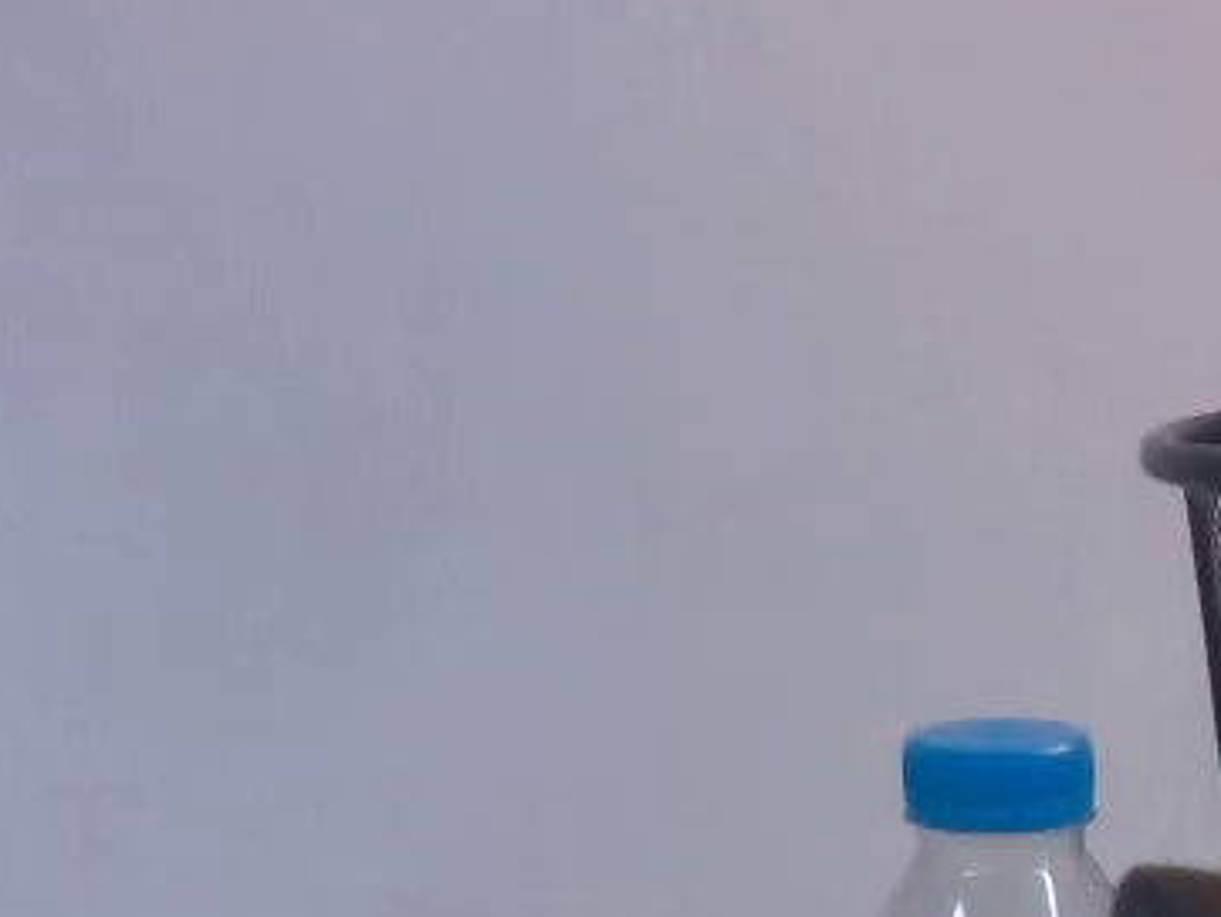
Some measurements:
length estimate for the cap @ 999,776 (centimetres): 3.1
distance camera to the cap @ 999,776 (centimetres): 34.2
